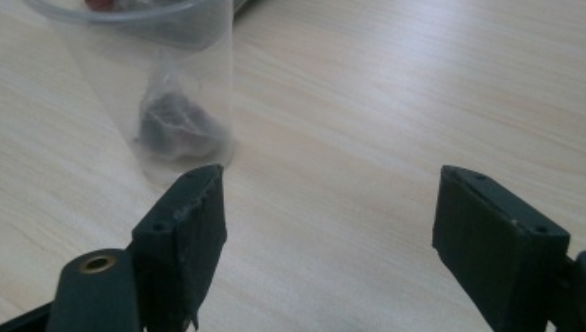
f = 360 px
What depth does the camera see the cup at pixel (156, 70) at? 5.3 inches
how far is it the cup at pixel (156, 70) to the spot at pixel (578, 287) 5.4 inches
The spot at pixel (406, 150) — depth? 7.9 inches
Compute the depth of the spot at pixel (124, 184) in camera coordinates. 7.1 inches
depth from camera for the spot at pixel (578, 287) 2.4 inches
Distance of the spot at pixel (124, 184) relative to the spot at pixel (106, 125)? 1.7 inches
